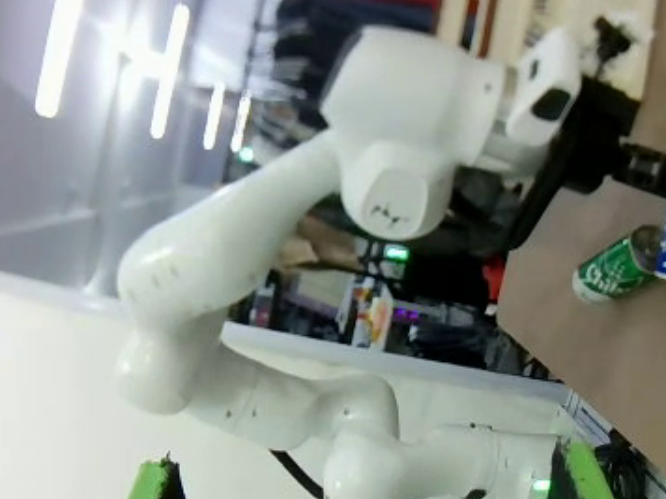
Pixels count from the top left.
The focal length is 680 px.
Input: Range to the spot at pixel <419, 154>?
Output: around 0.49 metres
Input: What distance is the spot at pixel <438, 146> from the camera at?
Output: around 0.49 metres
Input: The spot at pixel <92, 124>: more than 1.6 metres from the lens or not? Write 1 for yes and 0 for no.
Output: 1
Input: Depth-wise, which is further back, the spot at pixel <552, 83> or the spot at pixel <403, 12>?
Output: the spot at pixel <403, 12>
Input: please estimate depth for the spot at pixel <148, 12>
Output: around 3.36 metres
